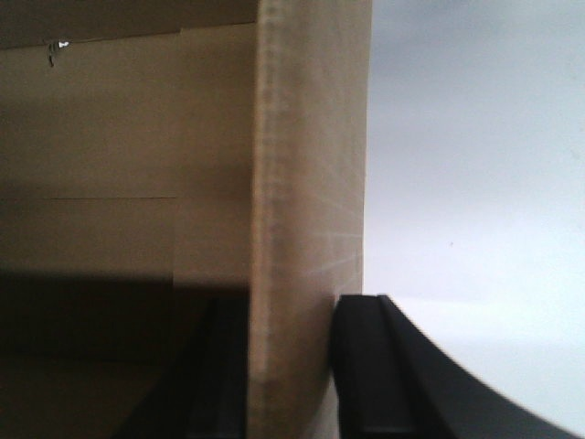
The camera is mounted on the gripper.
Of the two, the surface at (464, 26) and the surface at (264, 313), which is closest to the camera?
surface at (264, 313)

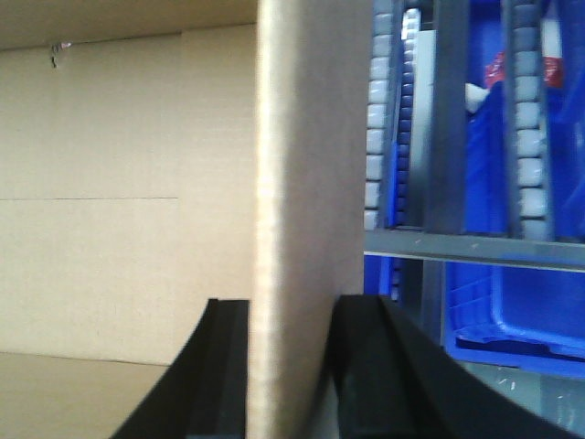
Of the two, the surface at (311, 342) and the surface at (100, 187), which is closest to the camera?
surface at (311, 342)

